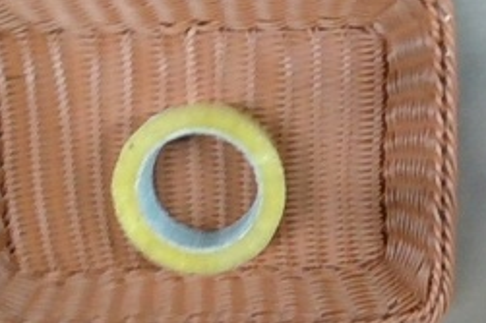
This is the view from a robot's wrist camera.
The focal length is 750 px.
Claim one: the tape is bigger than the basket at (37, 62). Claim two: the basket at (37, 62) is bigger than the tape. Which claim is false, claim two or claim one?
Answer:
Claim one.
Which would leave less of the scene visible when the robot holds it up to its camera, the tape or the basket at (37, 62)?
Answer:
The basket.
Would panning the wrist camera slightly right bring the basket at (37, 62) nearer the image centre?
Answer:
No.
